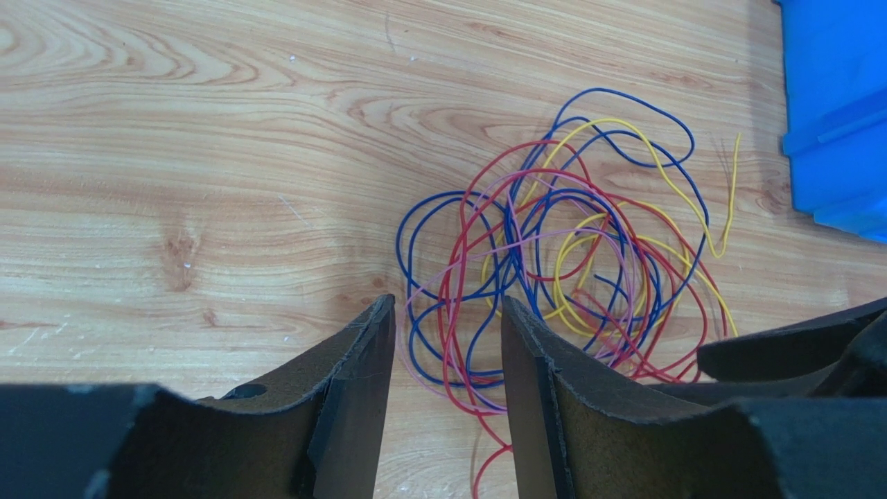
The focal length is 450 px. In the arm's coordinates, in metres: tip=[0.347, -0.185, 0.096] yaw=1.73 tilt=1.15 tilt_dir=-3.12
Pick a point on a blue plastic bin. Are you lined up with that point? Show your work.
Blue plastic bin: pixel (833, 30)
Where the gripper would land, going straight down: (398, 330)
Offset right in the image ≈ 0.295 m
Offset up in the image ≈ 0.219 m
Image right, in the arm's axes = (cos(yaw), sin(yaw)) = (cos(1.73), sin(1.73)) = (-0.159, 0.987)
Image up, in the arm's axes = (-sin(yaw), cos(yaw)) = (-0.987, -0.159)
Move = offset right × image right + offset up × image up = 0.295 × (-0.159, 0.987) + 0.219 × (-0.987, -0.159) = (-0.263, 0.256) m
Target = tip + move = (0.347, -0.185) + (-0.263, 0.256) = (0.084, 0.071) m
Distance to move = √((-0.263)² + 0.256²) = 0.367 m
Lined up (within 0.02 m)? 0.367 ≥ 0.02, so no
